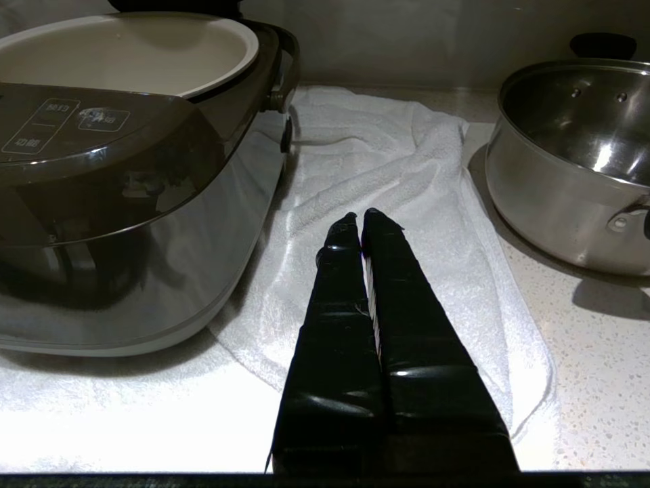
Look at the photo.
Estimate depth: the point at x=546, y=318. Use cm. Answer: It's about 36.9 cm away.
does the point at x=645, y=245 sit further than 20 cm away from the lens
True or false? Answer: True.
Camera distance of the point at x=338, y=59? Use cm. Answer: 61.7 cm or so.
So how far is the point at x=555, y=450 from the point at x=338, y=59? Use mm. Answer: Somewhere around 535 mm.
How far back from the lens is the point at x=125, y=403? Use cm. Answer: Estimated at 31.8 cm.
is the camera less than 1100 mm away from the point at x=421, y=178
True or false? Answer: True.
